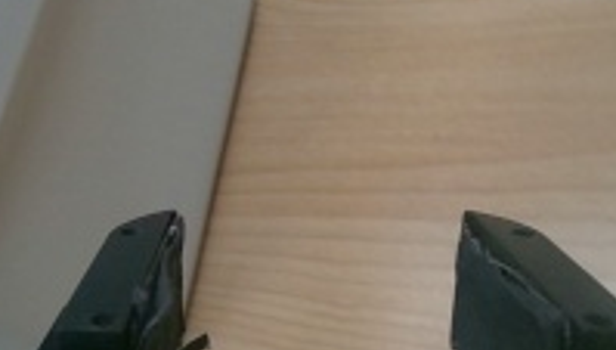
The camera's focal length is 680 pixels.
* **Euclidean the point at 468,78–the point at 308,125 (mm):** 73
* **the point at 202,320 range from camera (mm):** 283
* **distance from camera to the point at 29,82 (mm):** 224
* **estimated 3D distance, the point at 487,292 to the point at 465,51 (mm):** 190
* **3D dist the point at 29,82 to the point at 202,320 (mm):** 121
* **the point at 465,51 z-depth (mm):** 267
